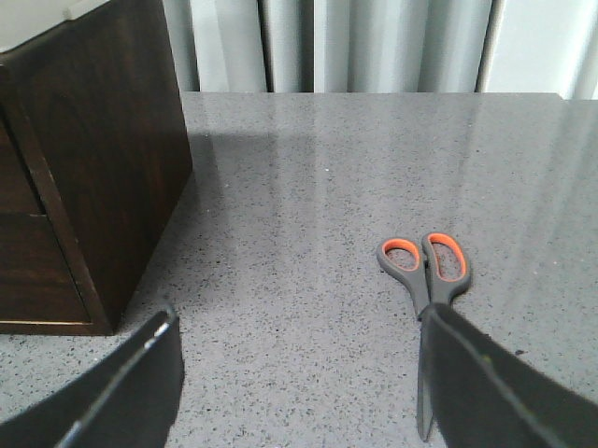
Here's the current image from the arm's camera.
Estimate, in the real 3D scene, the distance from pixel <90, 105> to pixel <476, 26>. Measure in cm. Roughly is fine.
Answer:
57 centimeters
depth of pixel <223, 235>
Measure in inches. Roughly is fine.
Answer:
17 inches
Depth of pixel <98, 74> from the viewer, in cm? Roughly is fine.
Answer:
31 centimeters
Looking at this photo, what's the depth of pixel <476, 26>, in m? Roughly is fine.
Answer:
0.66 meters
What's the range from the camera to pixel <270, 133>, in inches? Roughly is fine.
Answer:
24 inches
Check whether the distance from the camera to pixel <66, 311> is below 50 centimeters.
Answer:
yes
